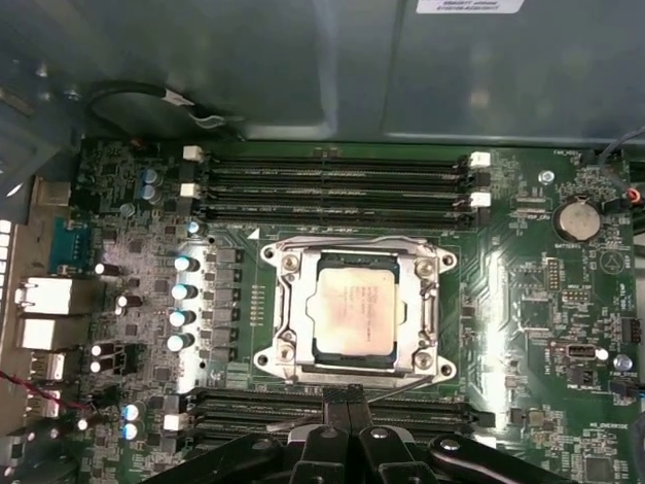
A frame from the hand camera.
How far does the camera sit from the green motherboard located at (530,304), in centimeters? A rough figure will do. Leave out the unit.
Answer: 21
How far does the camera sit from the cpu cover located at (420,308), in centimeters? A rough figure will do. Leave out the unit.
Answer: 20
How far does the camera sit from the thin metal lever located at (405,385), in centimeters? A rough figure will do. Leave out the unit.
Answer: 20
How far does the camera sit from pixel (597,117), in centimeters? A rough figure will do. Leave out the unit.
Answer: 19
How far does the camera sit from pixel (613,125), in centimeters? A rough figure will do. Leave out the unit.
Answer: 19
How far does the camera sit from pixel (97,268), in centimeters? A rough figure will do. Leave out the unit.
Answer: 21
